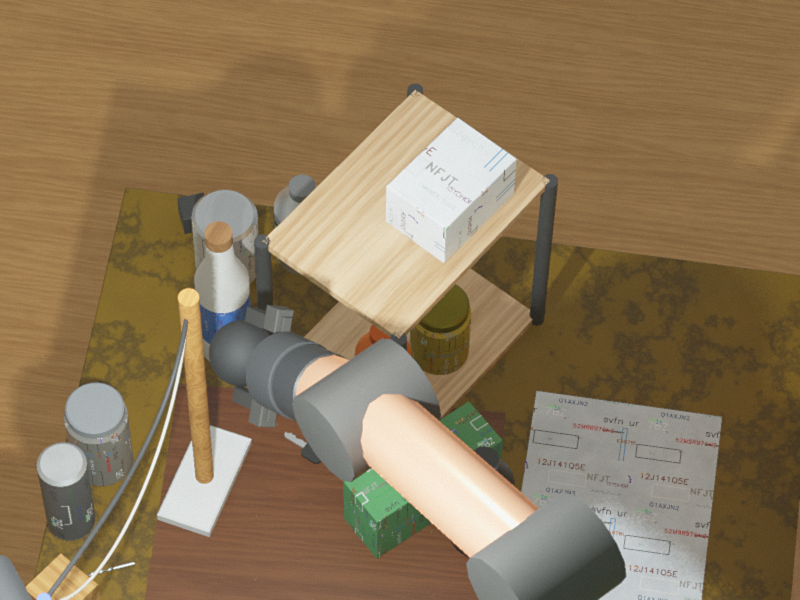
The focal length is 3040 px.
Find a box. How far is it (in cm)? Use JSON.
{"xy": [450, 190], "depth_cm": 314.2}
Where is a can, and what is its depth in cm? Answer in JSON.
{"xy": [66, 491], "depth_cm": 321.8}
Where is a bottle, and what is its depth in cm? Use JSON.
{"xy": [220, 283], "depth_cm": 330.4}
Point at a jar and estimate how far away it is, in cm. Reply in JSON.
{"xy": [443, 334], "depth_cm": 334.6}
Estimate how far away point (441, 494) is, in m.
2.701
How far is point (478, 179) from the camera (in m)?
3.149
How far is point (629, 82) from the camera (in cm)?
449.1
